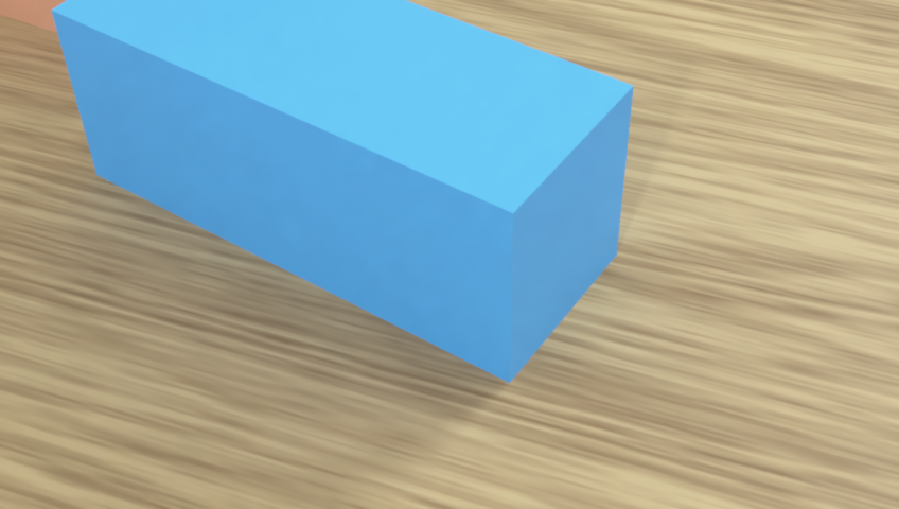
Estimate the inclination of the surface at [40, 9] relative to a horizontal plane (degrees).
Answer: 90
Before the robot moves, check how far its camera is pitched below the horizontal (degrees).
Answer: 45
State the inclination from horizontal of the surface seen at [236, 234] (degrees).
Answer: 90
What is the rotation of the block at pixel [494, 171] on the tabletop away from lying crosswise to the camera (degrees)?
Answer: 34
